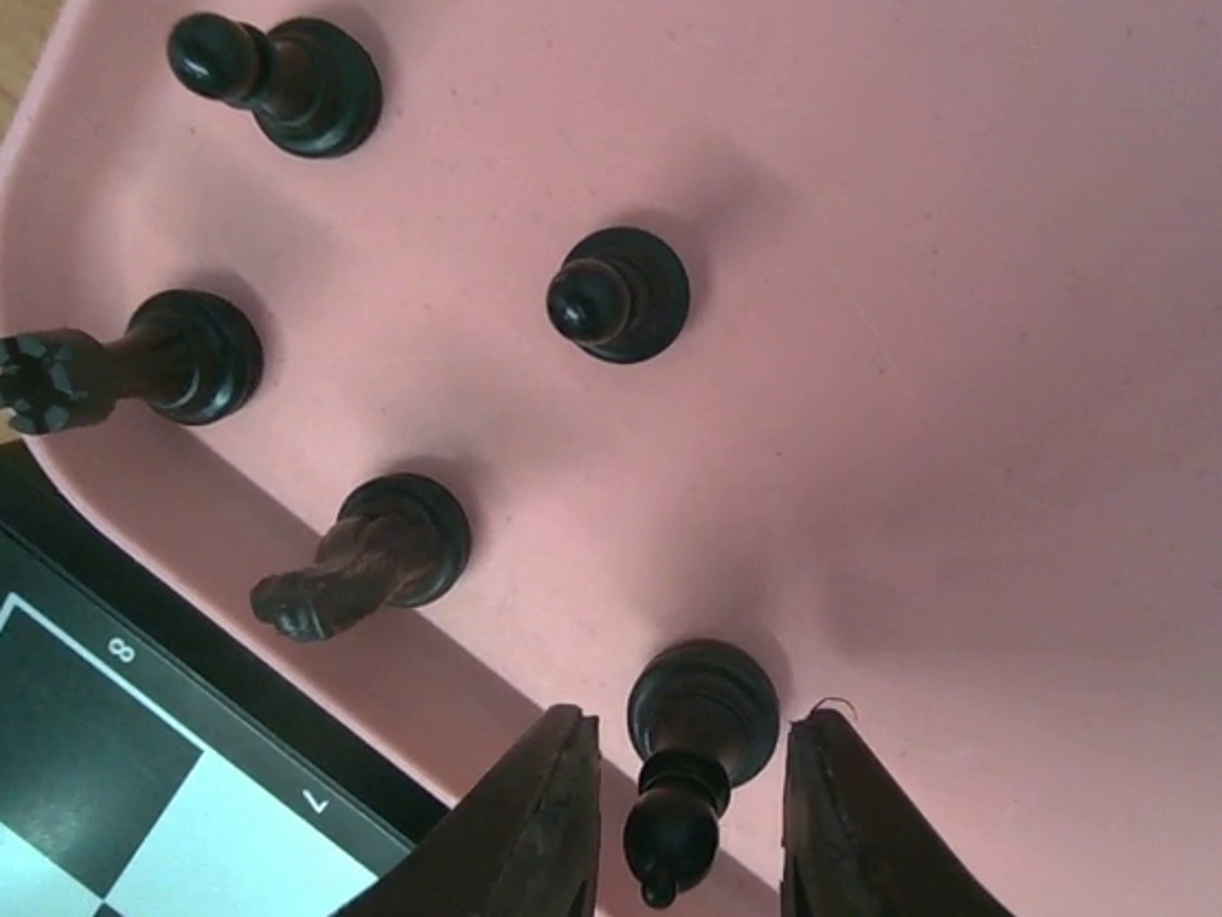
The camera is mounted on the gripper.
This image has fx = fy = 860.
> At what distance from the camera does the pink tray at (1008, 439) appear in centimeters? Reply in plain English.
I'd estimate 10.0 cm.
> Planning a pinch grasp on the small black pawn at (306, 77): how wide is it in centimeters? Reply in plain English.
Approximately 2.2 cm.
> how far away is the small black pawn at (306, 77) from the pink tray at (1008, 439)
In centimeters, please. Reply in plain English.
Approximately 8.9 cm.
